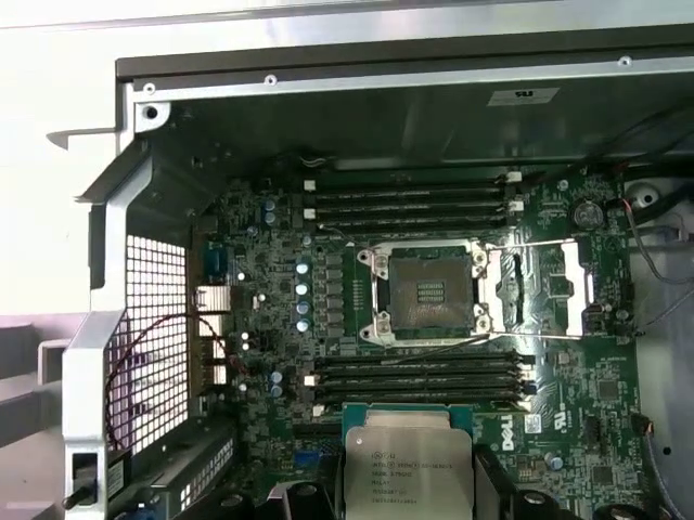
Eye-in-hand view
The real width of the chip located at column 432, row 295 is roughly 2.3 in.
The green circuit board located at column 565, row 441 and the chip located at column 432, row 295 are 5.4 in apart.
